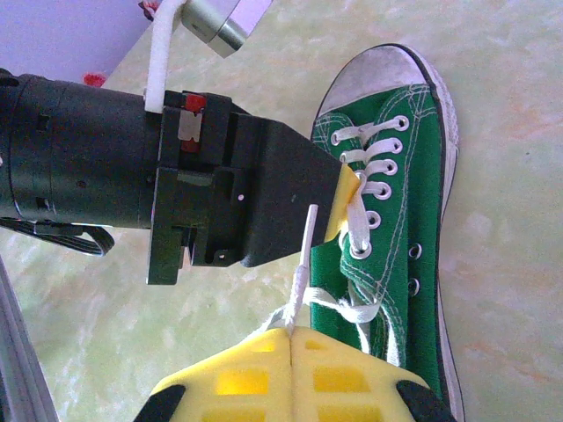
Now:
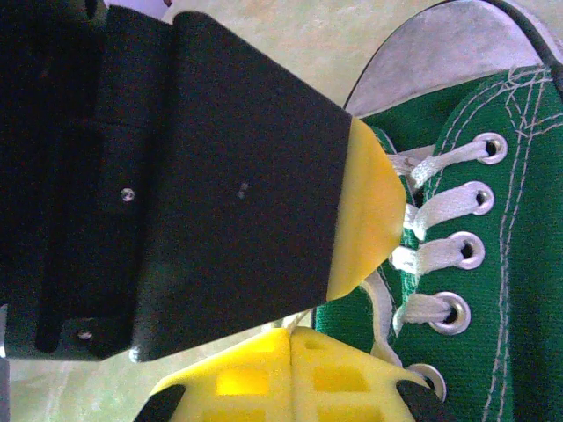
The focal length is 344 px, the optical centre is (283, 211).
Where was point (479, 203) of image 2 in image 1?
[395, 147]
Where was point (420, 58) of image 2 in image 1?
[367, 76]
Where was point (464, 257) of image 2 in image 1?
[388, 170]
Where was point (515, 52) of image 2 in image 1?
[413, 76]
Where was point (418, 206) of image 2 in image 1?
[366, 152]
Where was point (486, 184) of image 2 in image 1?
[399, 139]
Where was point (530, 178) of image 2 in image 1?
[419, 137]
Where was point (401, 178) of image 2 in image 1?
[357, 138]
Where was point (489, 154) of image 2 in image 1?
[400, 126]
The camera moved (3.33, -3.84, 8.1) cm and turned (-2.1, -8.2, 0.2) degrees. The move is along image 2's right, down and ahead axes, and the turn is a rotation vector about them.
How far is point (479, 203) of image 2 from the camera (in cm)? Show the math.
In image 1: (395, 147)
Lens distortion: small
Without the rotation = (395, 147) rotated by (2.1, 8.2, -0.2) degrees = (453, 129)
Shift in y = 129 − 203 = -74 px
Pixels from centre = 129 − 211 = -82 px
Depth = (focal length × move down − pixels from centre × move ahead) ÷ shift = (344 × (-3.84) − (-82) × 8.1) ÷ (-74) = (-1320.96 − (-664.2)) ÷ (-74) = -656.76 ÷ (-74) = 8.9 cm
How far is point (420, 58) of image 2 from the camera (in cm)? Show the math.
In image 1: (367, 76)
Lens distortion: small
Without the rotation = (367, 76) rotated by (2.1, 8.2, -0.2) degrees = (423, 54)
Shift in y = 54 − 58 = -4 px, too small to triangulate
Depth ≈ 12.1 cm
